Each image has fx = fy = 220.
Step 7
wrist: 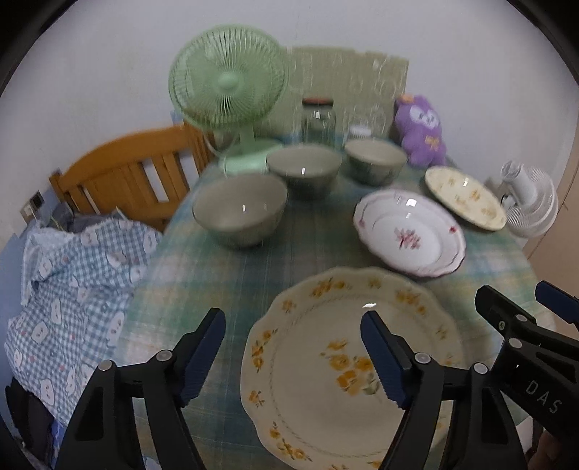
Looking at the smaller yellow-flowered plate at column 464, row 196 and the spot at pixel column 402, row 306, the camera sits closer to the spot at pixel column 402, row 306.
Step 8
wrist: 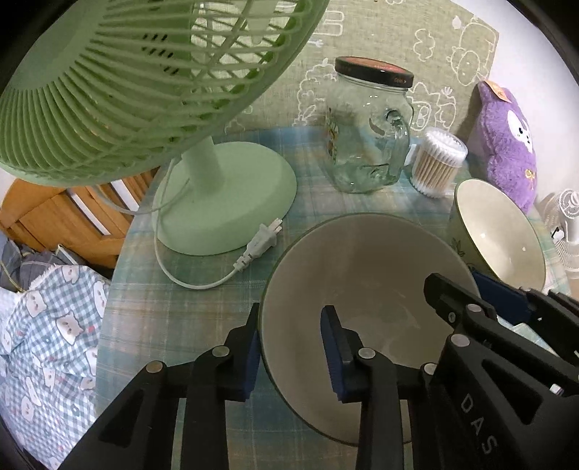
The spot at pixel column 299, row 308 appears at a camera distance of 12.3 centimeters.
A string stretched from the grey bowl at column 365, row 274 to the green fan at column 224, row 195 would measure 15.0 centimeters.
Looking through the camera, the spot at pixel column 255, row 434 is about 11.7 centimeters away.
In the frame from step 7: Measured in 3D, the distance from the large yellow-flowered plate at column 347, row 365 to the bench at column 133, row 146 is 82.5 centimeters.
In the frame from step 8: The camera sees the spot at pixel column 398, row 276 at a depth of 13.9 centimeters.
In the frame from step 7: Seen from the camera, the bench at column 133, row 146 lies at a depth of 54.3 centimeters.
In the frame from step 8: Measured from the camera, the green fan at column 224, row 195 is 20.8 centimeters away.
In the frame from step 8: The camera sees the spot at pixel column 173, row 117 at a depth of 7.5 centimeters.
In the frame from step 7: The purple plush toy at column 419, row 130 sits 42.4 centimeters from the camera.
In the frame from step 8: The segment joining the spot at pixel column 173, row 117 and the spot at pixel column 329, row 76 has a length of 25.1 centimeters.
